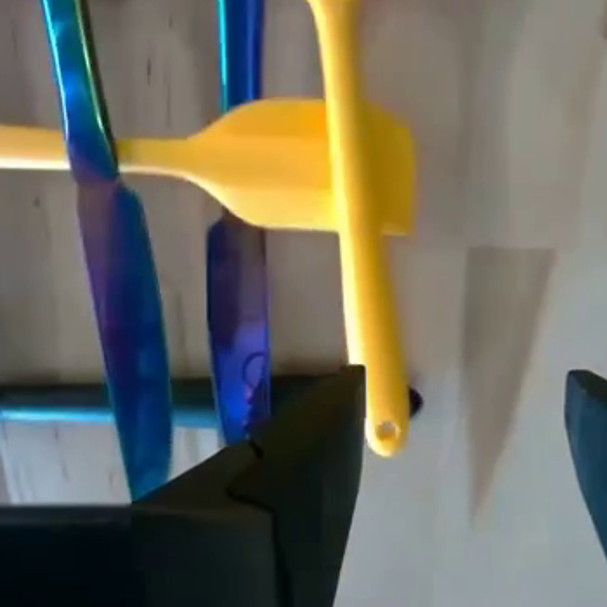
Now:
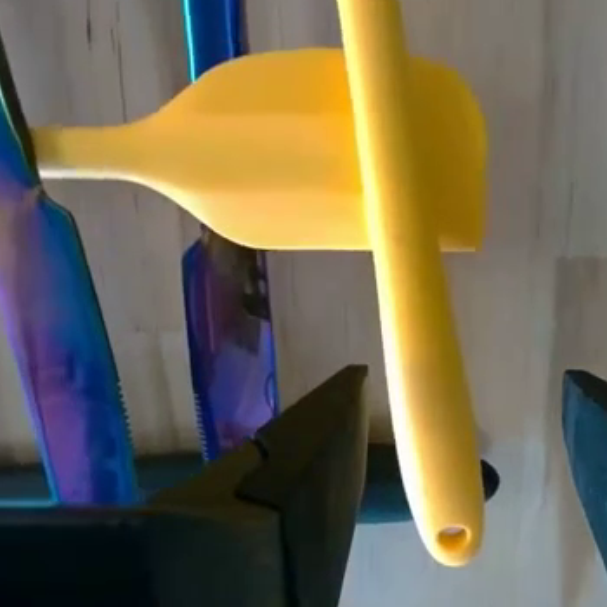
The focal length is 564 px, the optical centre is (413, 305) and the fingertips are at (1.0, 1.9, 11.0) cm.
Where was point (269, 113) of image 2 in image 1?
[278, 138]
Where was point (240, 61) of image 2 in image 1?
[261, 103]
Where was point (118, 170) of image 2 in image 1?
[173, 169]
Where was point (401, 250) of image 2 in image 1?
[358, 232]
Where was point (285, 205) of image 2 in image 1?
[284, 199]
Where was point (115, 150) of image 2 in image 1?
[172, 155]
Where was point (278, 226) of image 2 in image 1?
[279, 213]
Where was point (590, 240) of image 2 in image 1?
[489, 232]
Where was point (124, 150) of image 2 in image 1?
[178, 155]
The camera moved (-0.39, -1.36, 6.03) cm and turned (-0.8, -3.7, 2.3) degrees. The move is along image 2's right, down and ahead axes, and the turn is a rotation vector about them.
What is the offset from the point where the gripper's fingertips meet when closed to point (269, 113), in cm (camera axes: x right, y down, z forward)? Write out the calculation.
Same point in image 1: (278, 138)
Lens distortion: small
With the camera's turn undone = (278, 138) rotated by (0.8, 3.7, -2.3) degrees = (309, 137)
Disparity in x = 309 - 269 = 40 px
Pixels from centre = 309 - 413 = -104 px
Depth = (focal length · move right - pixels from centre · move ahead) / disparity = (564 · (-0.39) - (-104) · 6.03) / 40 = (-219.96 - (-627.12)) / 40 = 407.16 / 40 = 10.2 cm
Right of the camera = (x - centre x) · depth / focal length = (269 - 413) · 10.2 / 564 = -2.6 cm
Down from the camera = (y - centre y) · depth / focal length = (113 - 305) · 10.2 / 564 = -3.5 cm
From the fingertips = (right, down, depth) - fingertips = (-2.6, -3.5, 10.2) - (1.0, 1.9, 11.0) = (-3.6, -5.4, -0.8) cm
Between the fingers? no
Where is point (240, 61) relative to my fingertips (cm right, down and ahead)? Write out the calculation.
Same point in image 1: (261, 103)
Lens distortion: small
With the camera's turn undone = (261, 103) rotated by (0.8, 3.7, -2.3) degrees = (291, 103)
Disparity in x = 291 - 240 = 51 px
Pixels from centre = 291 - 413 = -122 px
Depth = (focal length · move right - pixels from centre · move ahead) / disparity = (564 · (-0.39) - (-122) · 6.03) / 51 = (-219.96 - (-735.66)) / 51 = 515.7 / 51 = 10.1 cm
Right of the camera = (x - centre x) · depth / focal length = (240 - 413) · 10.1 / 564 = -3.1 cm
Down from the camera = (y - centre y) · depth / focal length = (61 - 305) · 10.1 / 564 = -4.4 cm
From the fingertips = (right, down, depth) - fingertips = (-3.1, -4.4, 10.1) - (1.0, 1.9, 11.0) = (-4.1, -6.3, -0.9) cm
Between the fingers? no
